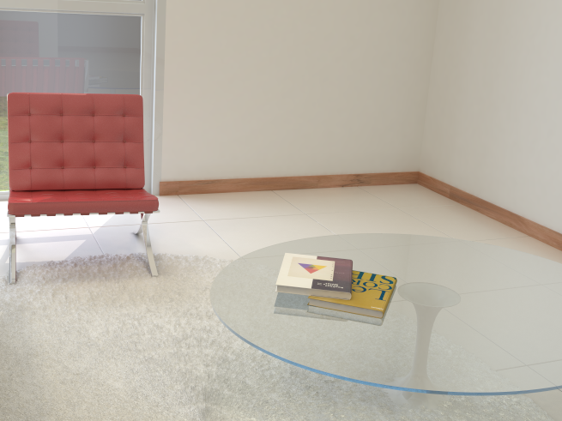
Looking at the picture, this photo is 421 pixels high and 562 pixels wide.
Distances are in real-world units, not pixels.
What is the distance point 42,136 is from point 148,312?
1187 millimetres

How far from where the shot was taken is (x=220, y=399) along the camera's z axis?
8.82 ft

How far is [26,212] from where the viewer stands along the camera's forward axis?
11.3ft

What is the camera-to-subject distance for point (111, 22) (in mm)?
4739

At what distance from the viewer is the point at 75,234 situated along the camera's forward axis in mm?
4260

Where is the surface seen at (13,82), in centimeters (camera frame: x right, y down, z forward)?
(-165, -79, 461)

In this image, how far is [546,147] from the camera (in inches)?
184

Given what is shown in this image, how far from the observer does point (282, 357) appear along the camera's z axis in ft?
7.17

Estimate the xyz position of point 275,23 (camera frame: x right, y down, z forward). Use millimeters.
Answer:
(-35, -1265, 5108)

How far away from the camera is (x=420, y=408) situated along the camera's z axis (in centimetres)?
273

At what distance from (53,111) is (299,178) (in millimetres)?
2101

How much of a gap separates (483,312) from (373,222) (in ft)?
7.53

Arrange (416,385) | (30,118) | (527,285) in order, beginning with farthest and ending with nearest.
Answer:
(30,118), (527,285), (416,385)

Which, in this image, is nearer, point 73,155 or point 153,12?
point 73,155

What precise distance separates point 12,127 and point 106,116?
18.9 inches

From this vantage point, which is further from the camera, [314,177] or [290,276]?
[314,177]

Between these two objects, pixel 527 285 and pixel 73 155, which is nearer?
pixel 527 285

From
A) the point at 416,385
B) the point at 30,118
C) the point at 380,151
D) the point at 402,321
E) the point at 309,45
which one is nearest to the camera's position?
the point at 416,385

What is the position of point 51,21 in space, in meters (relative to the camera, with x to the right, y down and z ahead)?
(-1.41, -1.16, 4.59)

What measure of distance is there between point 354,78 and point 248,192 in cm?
113

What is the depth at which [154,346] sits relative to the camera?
3.04 m

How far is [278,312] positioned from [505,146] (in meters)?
3.02

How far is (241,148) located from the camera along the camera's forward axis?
208 inches
